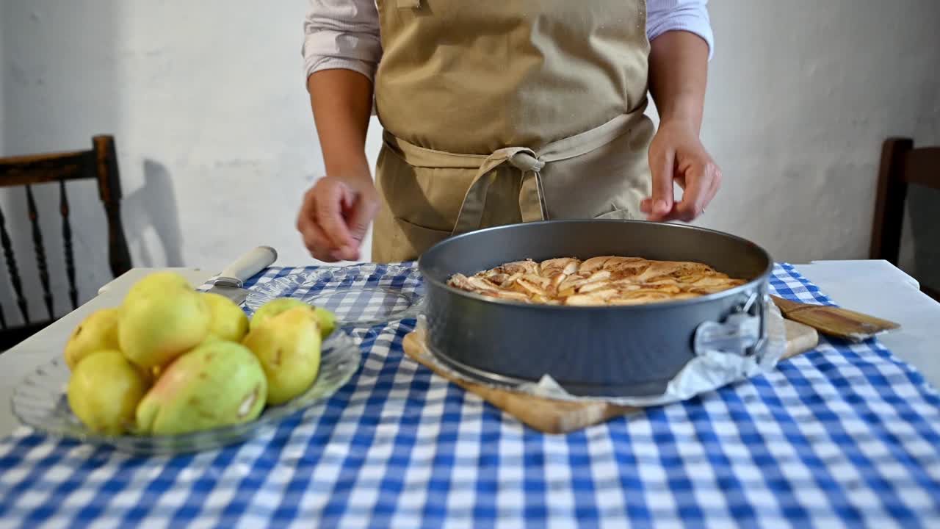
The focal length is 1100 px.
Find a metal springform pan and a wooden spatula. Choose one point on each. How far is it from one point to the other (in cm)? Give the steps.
Metal springform pan: at (587, 330), depth ≈ 77.6 cm
Wooden spatula: at (834, 320), depth ≈ 94.0 cm
Difference across the image ≈ 22.9 cm
Depth difference = 94.0 - 77.6 = 16.4 cm
Distance = √(difference across the image² + depth difference²) = √(22.9² + 16.4²) = 28.2 cm
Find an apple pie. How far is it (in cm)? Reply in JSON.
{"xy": [597, 281], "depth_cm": 95.4}
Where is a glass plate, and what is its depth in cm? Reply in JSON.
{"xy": [60, 420], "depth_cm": 76.0}
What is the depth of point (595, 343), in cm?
78.2
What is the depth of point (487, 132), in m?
1.15
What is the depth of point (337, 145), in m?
1.21
